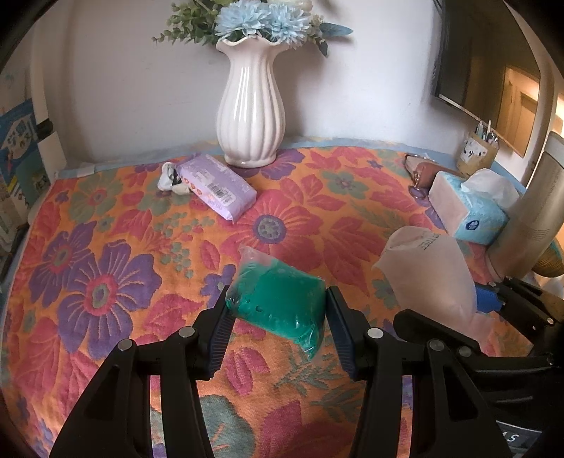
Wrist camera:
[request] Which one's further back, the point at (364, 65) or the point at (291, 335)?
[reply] point at (364, 65)
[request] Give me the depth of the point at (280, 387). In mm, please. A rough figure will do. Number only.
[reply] 104
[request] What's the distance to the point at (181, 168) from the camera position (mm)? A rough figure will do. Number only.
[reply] 192
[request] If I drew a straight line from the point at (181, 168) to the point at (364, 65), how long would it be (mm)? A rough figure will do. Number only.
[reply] 387
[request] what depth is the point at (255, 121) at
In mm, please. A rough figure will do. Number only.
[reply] 223
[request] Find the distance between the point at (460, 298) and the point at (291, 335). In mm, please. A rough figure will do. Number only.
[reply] 105
